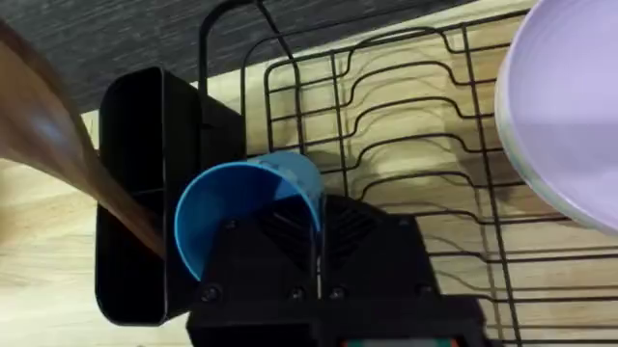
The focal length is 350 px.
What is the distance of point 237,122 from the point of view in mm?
296

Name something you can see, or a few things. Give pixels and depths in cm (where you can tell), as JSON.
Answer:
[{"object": "cup", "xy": [241, 208]}, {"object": "wooden utensil", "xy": [58, 153], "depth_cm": 16.1}, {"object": "holder", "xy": [145, 193], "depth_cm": 22.3}]

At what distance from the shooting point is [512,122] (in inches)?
8.58

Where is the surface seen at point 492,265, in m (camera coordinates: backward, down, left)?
(-0.274, 0.076, -0.140)

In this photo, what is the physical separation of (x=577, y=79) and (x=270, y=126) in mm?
236

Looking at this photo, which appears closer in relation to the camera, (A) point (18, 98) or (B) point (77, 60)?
(A) point (18, 98)

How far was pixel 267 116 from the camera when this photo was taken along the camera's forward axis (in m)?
0.326

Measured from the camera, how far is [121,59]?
158.5 cm

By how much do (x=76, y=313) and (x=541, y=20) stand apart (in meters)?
0.482

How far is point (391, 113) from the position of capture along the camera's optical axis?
0.312 meters

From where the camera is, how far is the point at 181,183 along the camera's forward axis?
21.7 cm

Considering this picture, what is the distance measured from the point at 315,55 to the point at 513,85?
0.172m

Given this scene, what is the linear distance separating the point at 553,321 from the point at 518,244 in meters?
0.059

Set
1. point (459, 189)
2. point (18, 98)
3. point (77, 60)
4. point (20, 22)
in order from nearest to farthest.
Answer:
point (18, 98)
point (459, 189)
point (77, 60)
point (20, 22)

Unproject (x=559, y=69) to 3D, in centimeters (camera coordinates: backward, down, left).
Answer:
(-24.0, -6.7, -16.8)

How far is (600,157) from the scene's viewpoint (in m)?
0.224

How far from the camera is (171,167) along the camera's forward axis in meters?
0.211

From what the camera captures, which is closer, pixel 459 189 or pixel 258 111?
pixel 459 189
